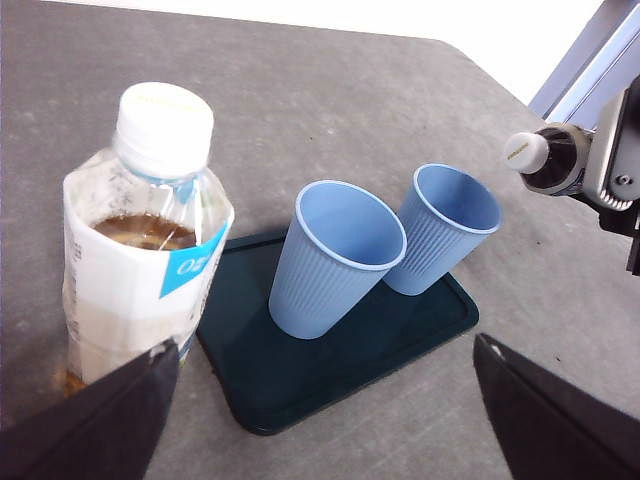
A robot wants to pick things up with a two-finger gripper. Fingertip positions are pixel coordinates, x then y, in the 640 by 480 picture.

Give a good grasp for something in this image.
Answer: [[77, 130], [247, 190]]

